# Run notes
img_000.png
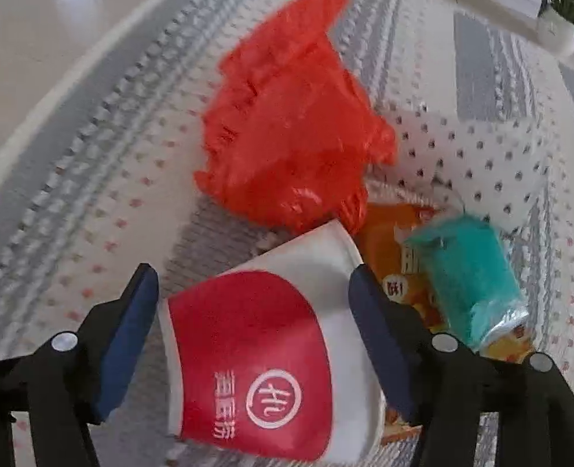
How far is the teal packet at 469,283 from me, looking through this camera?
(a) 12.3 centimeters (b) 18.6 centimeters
a
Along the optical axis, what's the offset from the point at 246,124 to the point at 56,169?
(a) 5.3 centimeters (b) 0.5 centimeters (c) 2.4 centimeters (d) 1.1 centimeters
c
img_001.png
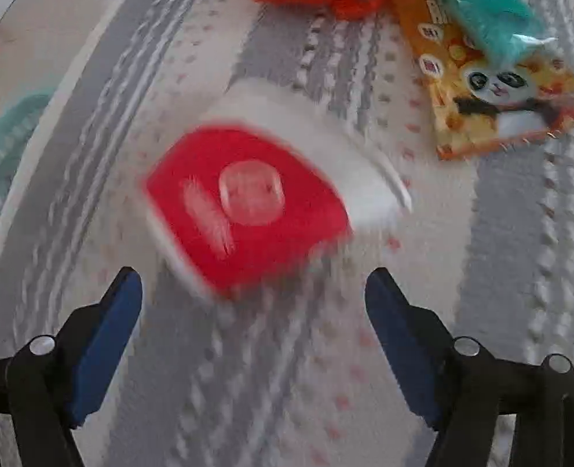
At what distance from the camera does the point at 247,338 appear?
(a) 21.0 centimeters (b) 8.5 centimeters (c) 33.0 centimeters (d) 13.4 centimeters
d
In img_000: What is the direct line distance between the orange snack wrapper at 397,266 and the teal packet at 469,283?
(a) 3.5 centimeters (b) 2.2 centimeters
a
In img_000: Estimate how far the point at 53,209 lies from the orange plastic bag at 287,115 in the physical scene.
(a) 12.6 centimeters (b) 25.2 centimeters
a
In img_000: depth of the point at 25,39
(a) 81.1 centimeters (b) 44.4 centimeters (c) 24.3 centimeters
a
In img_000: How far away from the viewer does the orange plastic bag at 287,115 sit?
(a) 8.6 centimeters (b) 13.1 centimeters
b
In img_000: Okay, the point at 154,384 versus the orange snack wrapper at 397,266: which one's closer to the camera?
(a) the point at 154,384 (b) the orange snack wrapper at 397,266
a
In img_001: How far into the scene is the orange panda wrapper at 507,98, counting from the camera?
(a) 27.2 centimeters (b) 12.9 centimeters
b
